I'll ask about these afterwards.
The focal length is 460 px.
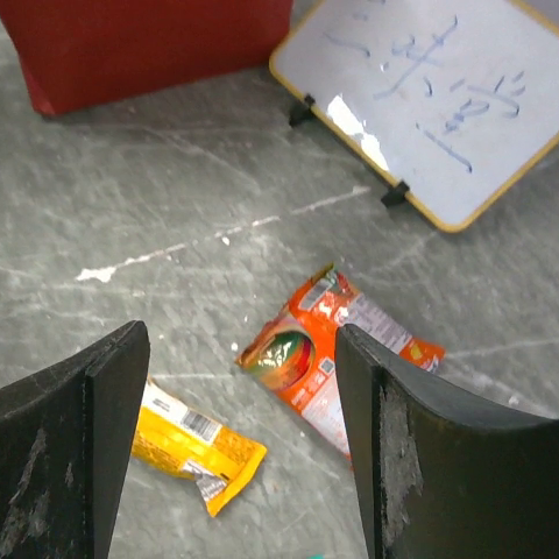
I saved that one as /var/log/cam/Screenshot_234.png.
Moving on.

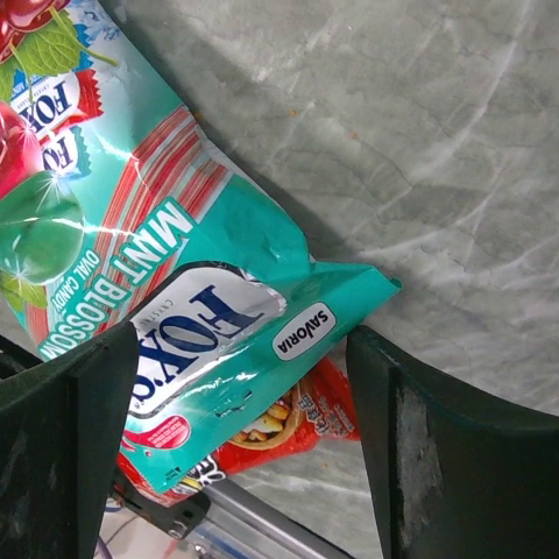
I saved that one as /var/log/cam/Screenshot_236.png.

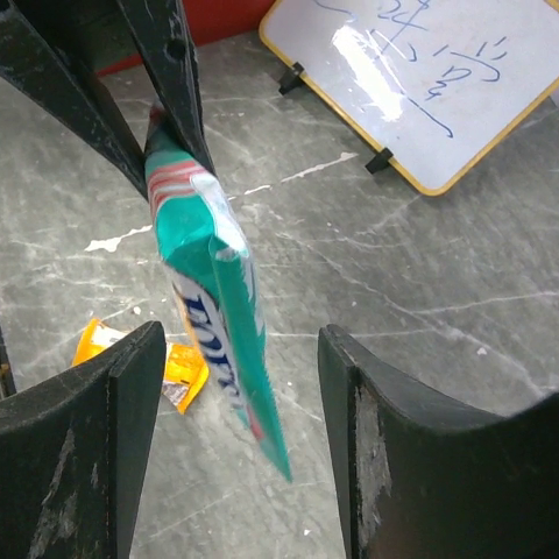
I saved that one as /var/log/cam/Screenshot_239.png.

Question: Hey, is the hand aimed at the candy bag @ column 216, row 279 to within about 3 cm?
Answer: Yes

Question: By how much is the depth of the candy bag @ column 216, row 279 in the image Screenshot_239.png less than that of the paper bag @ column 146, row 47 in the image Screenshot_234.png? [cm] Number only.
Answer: 33

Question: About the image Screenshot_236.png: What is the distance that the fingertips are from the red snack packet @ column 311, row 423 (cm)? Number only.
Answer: 4

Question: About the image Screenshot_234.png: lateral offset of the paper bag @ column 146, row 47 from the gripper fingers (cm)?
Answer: 12 to the left

